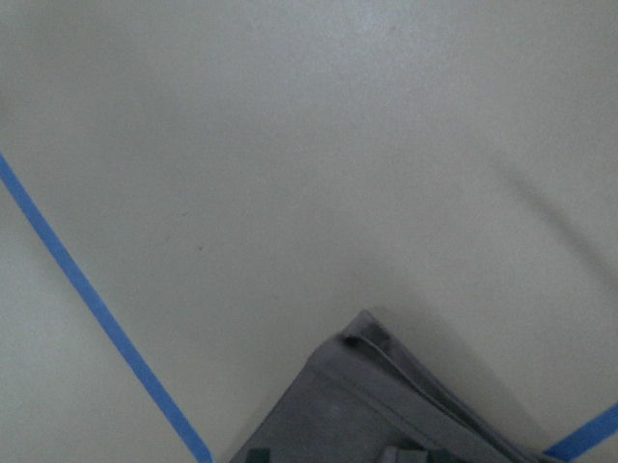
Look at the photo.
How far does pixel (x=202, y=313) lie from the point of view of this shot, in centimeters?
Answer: About 25.1 cm.
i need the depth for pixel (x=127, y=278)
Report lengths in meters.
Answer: About 0.263 m.
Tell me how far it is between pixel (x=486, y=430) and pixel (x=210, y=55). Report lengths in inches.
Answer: About 9.4 in.
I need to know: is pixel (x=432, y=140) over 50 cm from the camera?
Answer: No.
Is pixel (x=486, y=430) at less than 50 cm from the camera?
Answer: Yes.
